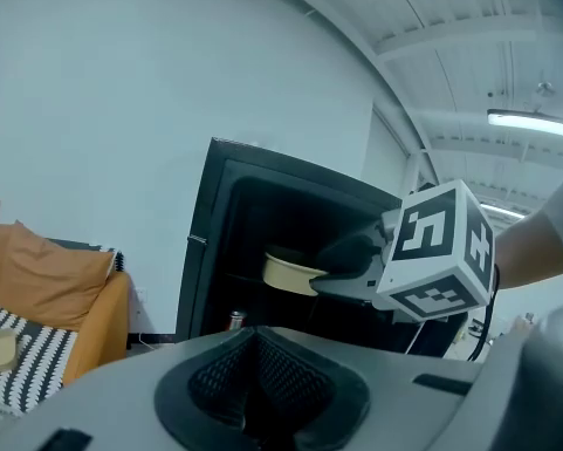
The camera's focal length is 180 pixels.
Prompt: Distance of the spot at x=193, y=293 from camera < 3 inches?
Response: nope

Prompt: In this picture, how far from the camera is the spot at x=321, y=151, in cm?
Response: 131.3 centimeters

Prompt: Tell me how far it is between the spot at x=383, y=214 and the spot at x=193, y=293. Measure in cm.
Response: 22.1 centimeters

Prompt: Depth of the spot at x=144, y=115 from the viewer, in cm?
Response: 63.9 centimeters

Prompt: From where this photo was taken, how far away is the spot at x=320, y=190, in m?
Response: 0.194 meters

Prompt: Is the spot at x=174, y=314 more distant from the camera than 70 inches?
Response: nope

